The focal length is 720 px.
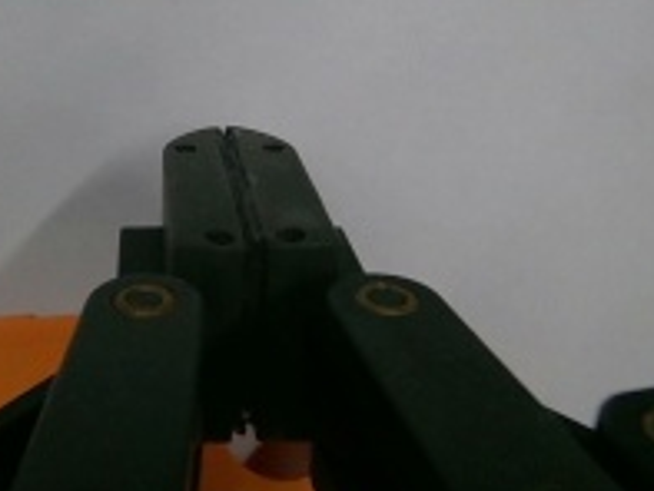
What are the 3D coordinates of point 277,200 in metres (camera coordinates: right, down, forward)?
(-0.006, -0.005, 0.086)

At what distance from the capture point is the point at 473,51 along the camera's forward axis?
0.454 feet

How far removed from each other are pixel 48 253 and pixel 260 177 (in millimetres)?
40

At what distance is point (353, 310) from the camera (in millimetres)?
72

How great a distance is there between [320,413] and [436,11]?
0.088 m

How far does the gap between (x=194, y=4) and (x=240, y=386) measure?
2.87 inches

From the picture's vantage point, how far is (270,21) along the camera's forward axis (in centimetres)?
12.6

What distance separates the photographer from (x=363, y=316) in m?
0.072

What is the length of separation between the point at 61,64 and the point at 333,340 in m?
0.071

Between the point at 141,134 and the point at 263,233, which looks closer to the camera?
the point at 263,233

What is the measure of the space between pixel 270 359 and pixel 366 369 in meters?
0.017

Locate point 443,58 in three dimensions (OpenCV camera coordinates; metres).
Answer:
(0.020, -0.034, 0.136)

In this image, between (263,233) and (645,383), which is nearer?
(263,233)

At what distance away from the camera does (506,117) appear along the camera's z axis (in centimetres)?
13.8

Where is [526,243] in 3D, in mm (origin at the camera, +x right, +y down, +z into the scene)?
(33, -1, 135)

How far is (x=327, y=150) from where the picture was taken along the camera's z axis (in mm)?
125

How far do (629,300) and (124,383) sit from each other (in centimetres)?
10.6

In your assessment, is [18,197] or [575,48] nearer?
[18,197]

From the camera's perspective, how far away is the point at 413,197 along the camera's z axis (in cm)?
12.9

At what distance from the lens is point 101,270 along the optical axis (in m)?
0.109

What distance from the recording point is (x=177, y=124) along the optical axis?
0.118 m

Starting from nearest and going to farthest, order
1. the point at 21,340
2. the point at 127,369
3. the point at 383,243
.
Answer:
the point at 127,369
the point at 21,340
the point at 383,243

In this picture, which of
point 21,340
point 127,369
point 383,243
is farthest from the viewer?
point 383,243
